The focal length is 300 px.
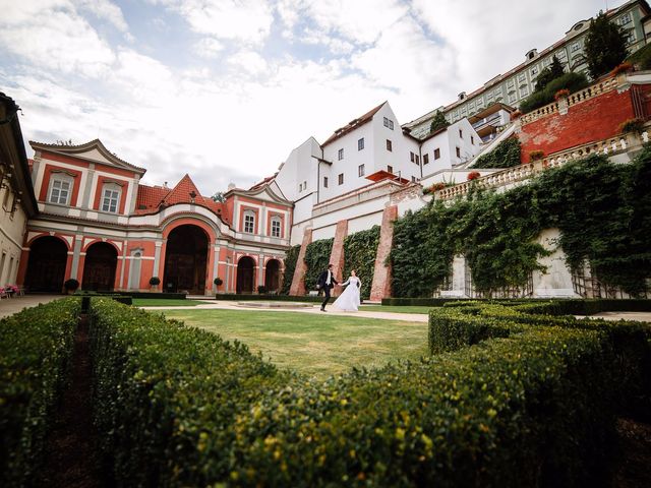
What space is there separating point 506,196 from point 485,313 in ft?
39.9

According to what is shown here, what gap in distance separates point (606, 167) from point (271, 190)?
27732 millimetres

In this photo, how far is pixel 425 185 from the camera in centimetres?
2370

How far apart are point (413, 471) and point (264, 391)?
843mm

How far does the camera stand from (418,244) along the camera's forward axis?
62.7 ft

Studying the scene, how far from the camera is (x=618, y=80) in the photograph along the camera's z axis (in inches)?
647

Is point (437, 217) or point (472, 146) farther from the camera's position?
point (472, 146)

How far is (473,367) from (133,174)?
30.4 metres

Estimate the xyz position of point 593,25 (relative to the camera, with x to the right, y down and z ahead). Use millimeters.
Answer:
(24804, -20192, 27391)

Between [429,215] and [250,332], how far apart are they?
50.4ft

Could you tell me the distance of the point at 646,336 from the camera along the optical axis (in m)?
3.55

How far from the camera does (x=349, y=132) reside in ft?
110

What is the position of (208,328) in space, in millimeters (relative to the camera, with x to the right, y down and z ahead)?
(-2624, 1897, 6609)

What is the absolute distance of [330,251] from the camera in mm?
26359

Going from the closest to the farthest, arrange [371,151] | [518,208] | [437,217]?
[518,208] < [437,217] < [371,151]

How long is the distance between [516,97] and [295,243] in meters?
44.7

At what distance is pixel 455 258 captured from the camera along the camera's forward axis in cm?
1716

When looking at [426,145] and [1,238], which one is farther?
[426,145]

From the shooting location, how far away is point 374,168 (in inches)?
1189

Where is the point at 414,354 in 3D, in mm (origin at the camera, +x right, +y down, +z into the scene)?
(1395, 1730, 4641)

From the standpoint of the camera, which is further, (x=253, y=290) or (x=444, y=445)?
(x=253, y=290)

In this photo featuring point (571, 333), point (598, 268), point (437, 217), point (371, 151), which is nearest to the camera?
point (571, 333)

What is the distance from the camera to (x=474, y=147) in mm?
36156
